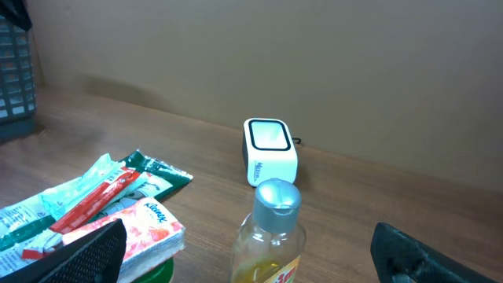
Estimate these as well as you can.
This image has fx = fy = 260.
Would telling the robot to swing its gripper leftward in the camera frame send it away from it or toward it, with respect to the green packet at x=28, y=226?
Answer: toward it
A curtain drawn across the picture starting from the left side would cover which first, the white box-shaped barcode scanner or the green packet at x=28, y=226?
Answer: the green packet
